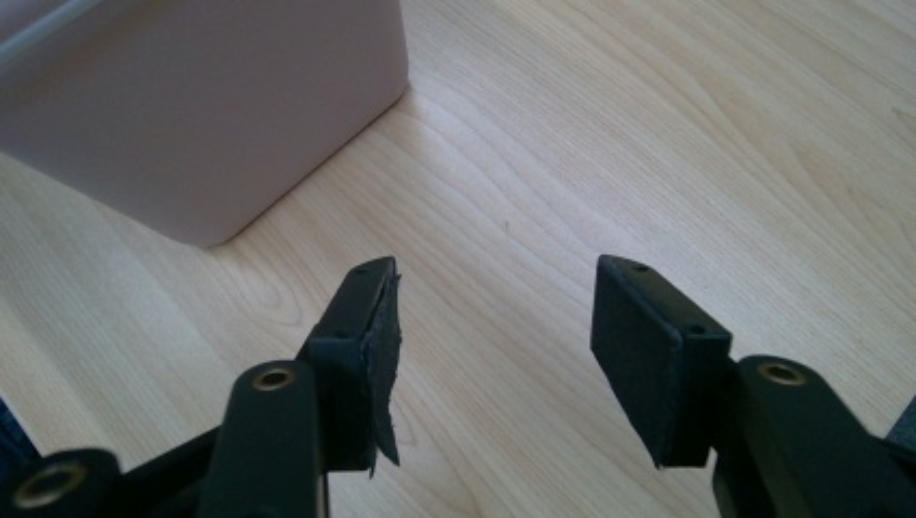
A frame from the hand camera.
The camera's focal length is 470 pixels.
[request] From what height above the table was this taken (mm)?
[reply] 217
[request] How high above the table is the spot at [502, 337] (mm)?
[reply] 0
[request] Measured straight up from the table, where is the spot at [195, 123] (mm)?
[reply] 76
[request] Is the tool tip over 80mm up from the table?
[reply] Yes.
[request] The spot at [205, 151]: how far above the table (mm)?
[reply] 61
